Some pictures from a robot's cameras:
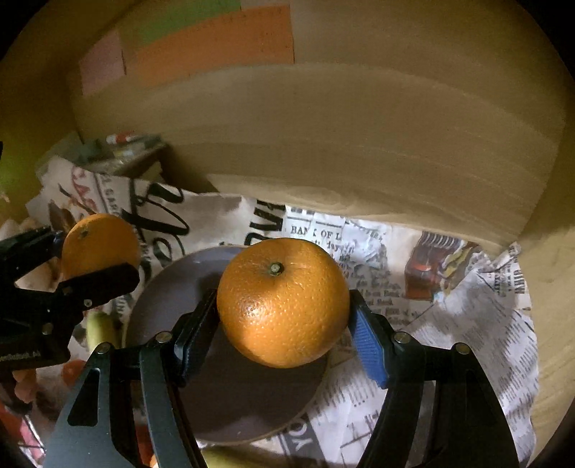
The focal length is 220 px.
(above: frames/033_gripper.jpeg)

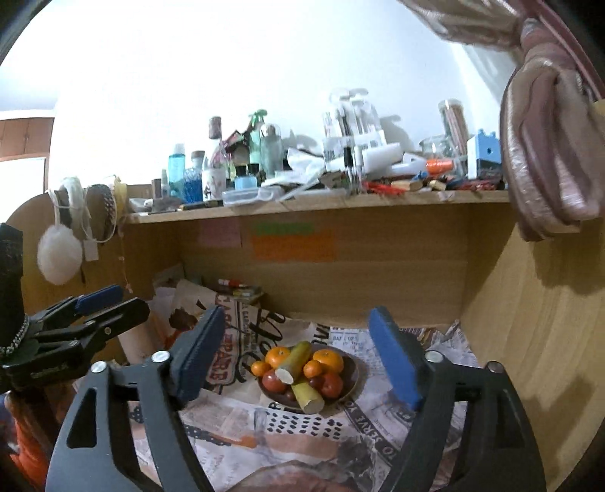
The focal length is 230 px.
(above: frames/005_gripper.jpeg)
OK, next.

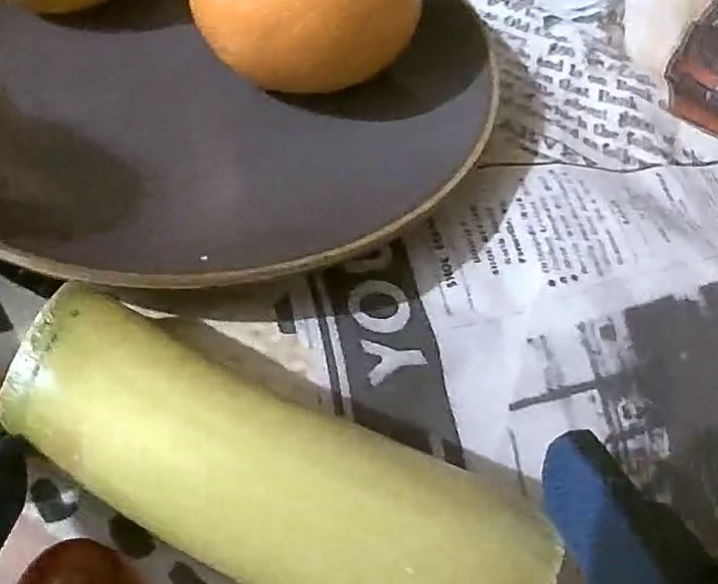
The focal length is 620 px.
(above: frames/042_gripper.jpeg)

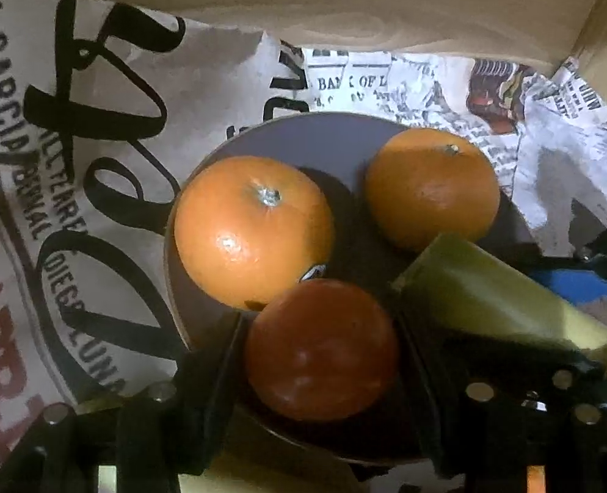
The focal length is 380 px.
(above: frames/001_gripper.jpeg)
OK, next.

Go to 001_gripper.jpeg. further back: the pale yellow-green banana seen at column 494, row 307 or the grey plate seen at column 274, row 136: grey plate
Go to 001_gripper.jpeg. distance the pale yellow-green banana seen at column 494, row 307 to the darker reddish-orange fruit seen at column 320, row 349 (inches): 2.5
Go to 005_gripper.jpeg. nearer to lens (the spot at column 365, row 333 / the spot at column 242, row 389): spot at column 242, row 389
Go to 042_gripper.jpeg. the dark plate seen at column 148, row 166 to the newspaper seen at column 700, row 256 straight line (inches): 6.8
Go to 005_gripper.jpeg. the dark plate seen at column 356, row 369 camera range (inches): 15.8
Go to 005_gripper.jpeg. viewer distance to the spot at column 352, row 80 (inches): 16.9
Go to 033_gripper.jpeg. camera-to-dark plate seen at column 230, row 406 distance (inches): 5.3
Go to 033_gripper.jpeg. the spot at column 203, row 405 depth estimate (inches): 5.3
